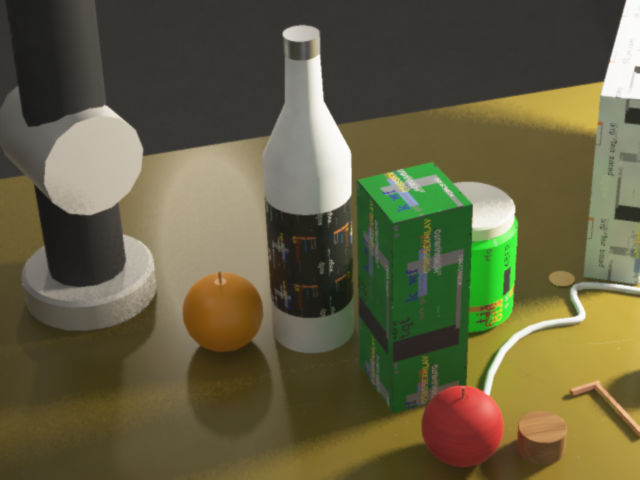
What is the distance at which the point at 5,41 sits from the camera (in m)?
3.473

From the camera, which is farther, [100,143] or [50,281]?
[50,281]

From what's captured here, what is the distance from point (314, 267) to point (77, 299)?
0.234 metres

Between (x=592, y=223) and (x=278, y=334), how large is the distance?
0.316 metres

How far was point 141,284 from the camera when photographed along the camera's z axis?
129.6 centimetres

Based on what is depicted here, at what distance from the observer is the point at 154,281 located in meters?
1.328

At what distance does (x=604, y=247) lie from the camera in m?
1.312

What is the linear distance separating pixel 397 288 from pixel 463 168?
0.436 m

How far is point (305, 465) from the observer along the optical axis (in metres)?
1.130

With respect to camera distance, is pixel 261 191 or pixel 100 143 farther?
pixel 261 191

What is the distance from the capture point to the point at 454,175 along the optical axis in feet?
4.934

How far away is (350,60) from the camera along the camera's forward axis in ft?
10.907

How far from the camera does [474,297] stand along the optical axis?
1241 mm

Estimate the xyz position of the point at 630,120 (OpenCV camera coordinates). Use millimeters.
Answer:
(278, -107, 1232)

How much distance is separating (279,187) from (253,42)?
2309 mm

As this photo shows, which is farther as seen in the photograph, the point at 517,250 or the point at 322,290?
the point at 517,250

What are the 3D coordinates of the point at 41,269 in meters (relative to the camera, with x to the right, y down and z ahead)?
(-0.267, 0.028, 1.316)
